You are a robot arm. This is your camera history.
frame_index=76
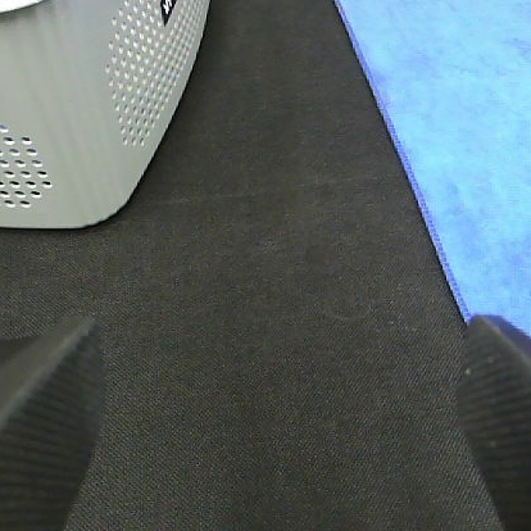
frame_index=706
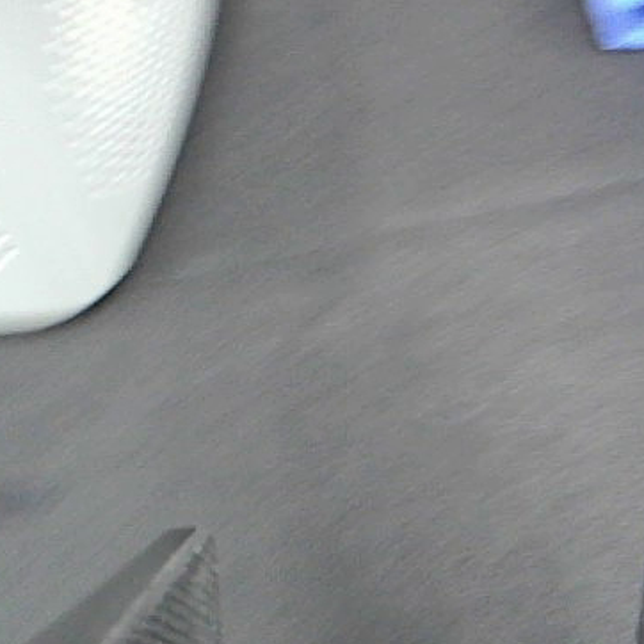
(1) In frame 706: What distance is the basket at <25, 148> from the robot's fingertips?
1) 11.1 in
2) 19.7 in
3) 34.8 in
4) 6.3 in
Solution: 1
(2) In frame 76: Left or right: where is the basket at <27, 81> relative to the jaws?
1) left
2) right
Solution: 1
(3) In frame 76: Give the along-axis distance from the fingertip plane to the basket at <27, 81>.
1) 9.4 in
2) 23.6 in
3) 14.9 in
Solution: 1
